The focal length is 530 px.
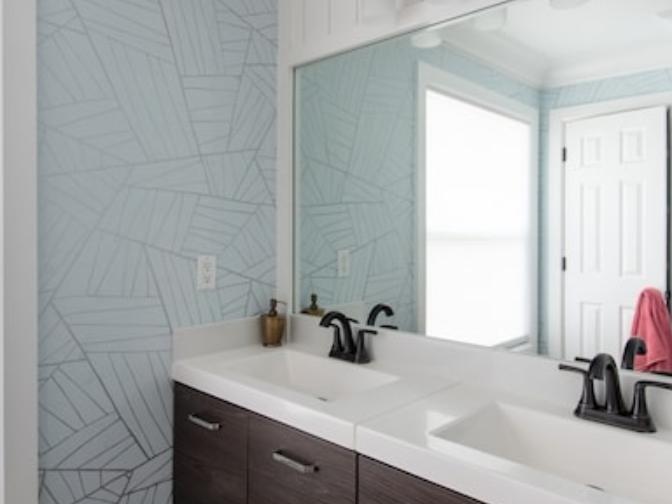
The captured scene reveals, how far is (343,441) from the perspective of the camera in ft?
4.04

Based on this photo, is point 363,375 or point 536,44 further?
point 363,375

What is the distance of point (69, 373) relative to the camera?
155 centimetres

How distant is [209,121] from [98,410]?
1002 millimetres

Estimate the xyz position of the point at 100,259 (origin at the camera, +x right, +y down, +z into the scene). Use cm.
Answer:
(-72, 2, 160)

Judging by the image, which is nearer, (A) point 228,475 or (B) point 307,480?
(B) point 307,480

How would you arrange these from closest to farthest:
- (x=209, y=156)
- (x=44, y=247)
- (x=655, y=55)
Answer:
(x=655, y=55)
(x=44, y=247)
(x=209, y=156)

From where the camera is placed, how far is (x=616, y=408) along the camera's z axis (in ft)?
4.05

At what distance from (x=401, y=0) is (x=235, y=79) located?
654 mm

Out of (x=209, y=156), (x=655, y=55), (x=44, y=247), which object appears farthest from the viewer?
(x=209, y=156)

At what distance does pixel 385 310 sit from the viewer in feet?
5.94

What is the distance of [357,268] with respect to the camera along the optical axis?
6.23 ft

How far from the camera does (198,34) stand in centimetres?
179

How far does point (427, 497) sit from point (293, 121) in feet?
4.65

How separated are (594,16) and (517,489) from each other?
1.12m

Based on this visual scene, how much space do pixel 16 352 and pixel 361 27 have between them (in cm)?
143

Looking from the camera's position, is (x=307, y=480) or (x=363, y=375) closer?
(x=307, y=480)

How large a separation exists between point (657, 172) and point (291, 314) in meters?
1.31

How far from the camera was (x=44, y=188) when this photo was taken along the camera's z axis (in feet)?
4.82

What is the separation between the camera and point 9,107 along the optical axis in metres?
1.36

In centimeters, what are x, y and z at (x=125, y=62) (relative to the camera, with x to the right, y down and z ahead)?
(-66, -59, 161)

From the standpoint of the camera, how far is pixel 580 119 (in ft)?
4.47

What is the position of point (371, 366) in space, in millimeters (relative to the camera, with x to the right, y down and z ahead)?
(115, 367, 1738)
